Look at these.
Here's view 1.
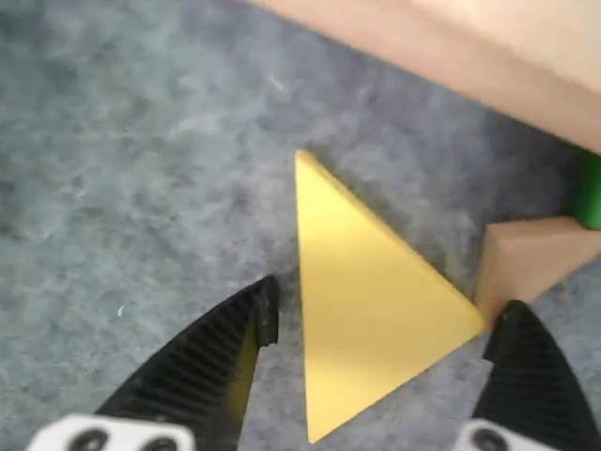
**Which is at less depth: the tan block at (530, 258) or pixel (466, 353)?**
tan block at (530, 258)

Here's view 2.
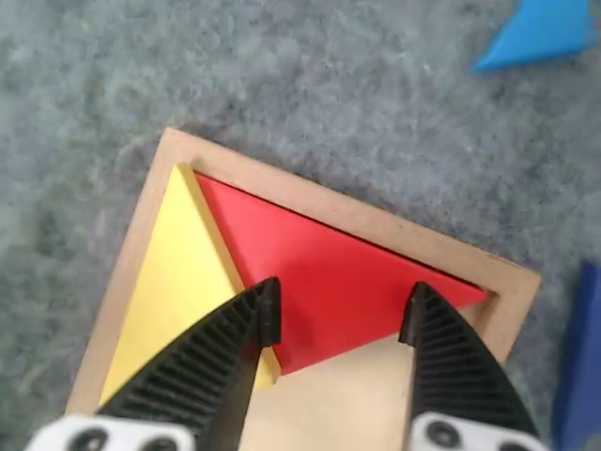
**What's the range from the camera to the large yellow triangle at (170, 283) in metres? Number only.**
0.136

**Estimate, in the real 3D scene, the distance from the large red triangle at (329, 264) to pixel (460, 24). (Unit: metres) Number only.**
0.087

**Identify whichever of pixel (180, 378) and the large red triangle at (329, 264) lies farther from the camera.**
large red triangle at (329, 264)

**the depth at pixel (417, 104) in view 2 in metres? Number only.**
0.139

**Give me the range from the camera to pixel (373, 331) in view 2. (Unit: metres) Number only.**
0.135

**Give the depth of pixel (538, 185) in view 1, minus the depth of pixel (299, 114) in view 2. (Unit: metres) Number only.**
-0.035

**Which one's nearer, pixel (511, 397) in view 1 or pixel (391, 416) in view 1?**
pixel (511, 397) in view 1

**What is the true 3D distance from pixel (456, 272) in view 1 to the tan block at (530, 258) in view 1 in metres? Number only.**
0.018

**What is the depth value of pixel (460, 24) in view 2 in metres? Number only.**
0.136

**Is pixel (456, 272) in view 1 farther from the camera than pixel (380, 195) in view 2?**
no

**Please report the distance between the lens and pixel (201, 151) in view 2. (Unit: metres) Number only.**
0.135

